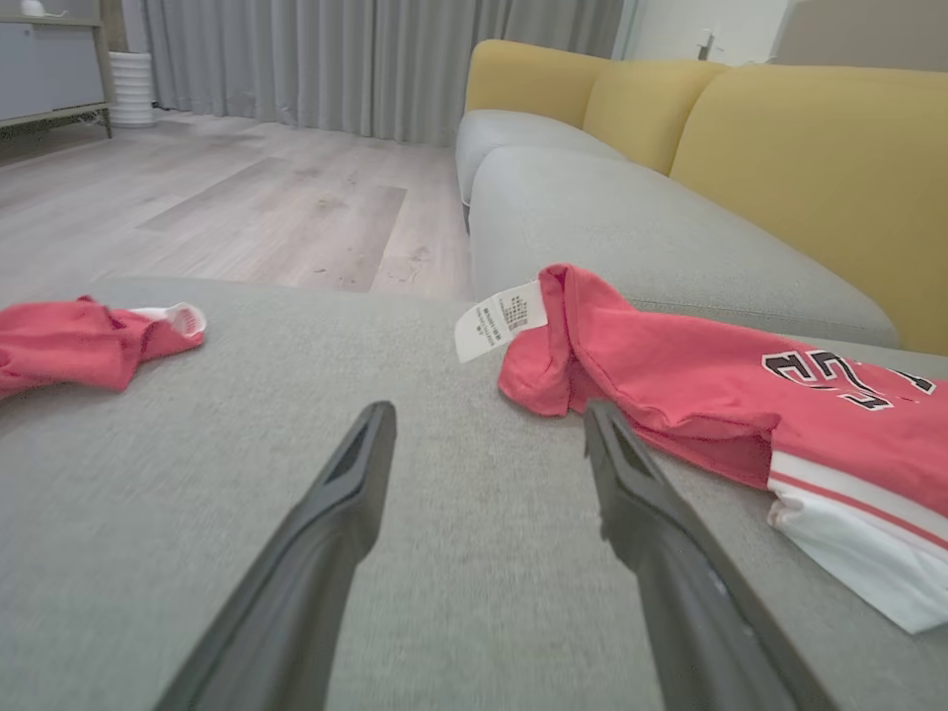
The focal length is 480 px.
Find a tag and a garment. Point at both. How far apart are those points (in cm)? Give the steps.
Tag: pixel (511, 312), depth ~ 25.5 cm
Garment: pixel (936, 477), depth ~ 20.5 cm
Difference across the image ~ 20.2 cm
Depth difference = 25.5 - 20.5 = 5.0 cm
Total distance = sqrt(difference across the image**2 + depth difference**2) = sqrt(20.2**2 + 5.0**2) = 20.8 cm
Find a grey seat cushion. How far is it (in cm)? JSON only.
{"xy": [586, 210], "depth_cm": 79.0}
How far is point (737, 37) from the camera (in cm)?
176.0
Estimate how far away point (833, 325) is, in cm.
62.3
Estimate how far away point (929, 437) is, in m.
0.237
